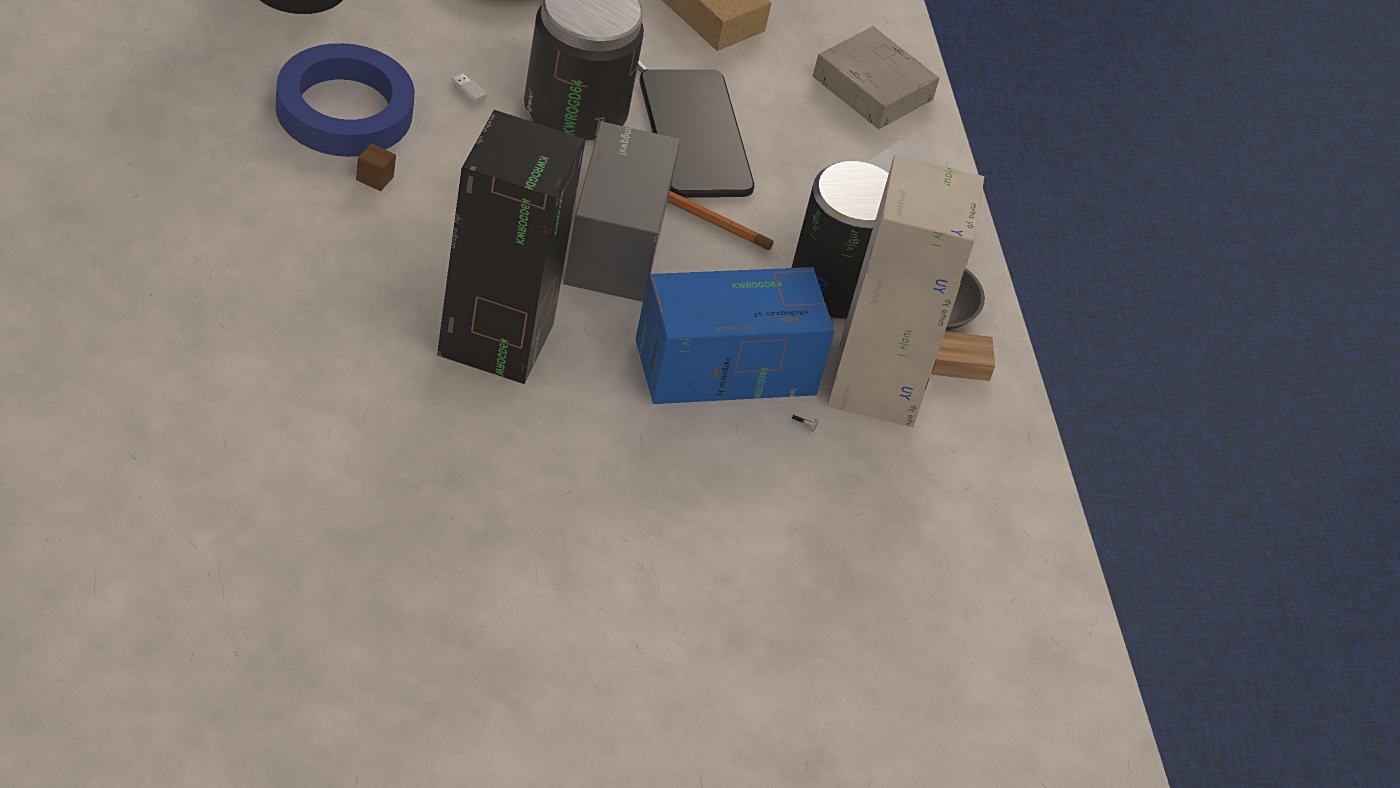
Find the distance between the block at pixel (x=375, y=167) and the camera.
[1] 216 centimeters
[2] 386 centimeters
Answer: [1] 216 centimeters
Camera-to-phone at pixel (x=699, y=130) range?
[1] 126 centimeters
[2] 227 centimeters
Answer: [2] 227 centimeters
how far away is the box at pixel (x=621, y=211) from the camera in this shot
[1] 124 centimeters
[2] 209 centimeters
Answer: [2] 209 centimeters
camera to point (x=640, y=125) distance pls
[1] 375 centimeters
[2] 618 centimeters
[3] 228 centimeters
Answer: [3] 228 centimeters
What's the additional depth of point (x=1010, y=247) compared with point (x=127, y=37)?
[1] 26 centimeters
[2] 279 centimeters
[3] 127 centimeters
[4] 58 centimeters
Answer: [3] 127 centimeters
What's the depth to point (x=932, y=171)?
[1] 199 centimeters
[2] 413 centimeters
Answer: [1] 199 centimeters
